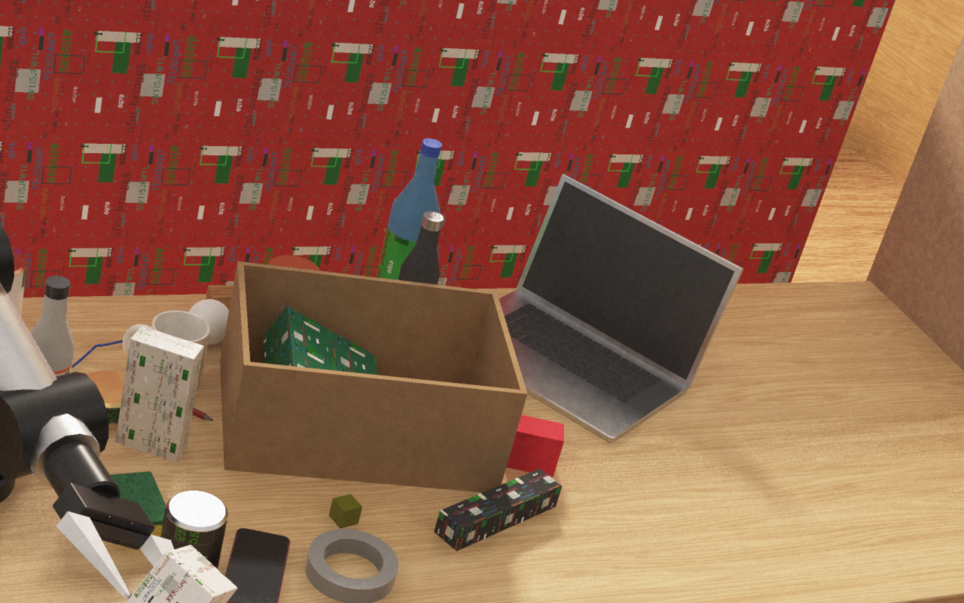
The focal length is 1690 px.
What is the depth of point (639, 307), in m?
2.71
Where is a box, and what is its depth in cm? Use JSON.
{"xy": [497, 509], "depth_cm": 225.4}
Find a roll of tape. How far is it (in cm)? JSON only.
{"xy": [348, 585], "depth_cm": 207.8}
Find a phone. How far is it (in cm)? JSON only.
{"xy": [257, 566], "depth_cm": 209.3}
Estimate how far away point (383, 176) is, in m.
2.91
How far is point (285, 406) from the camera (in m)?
2.22
